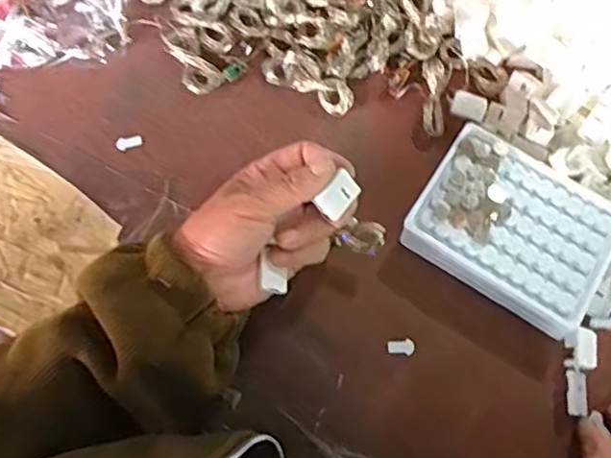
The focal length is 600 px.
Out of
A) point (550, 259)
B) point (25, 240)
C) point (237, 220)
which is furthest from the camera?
point (25, 240)

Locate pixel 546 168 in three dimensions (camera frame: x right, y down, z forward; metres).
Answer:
(0.171, -0.043, 0.408)

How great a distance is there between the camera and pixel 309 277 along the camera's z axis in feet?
1.38

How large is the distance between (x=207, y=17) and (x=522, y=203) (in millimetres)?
279

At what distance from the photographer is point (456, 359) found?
15.83 inches

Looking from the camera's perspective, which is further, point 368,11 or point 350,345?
point 368,11

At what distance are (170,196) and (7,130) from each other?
136mm

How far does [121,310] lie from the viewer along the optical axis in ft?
1.14

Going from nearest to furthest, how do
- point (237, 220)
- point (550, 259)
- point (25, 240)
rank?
point (237, 220) → point (550, 259) → point (25, 240)

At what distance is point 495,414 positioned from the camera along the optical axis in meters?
0.39

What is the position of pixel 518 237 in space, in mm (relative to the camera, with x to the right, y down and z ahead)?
(144, 6, 394)

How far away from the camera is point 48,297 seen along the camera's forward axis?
0.43m

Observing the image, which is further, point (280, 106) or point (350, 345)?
point (280, 106)

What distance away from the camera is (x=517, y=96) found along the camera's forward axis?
439 mm

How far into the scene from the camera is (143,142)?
1.498 feet

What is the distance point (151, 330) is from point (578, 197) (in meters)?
0.29

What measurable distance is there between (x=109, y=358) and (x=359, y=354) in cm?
15.4

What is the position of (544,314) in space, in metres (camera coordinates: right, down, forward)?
(0.158, 0.056, 0.387)

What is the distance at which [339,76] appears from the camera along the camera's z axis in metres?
0.45

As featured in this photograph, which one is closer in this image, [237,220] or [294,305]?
[237,220]

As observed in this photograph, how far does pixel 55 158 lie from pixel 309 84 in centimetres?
20.1

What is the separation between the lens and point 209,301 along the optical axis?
35.4 cm

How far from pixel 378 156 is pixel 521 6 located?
0.505 feet
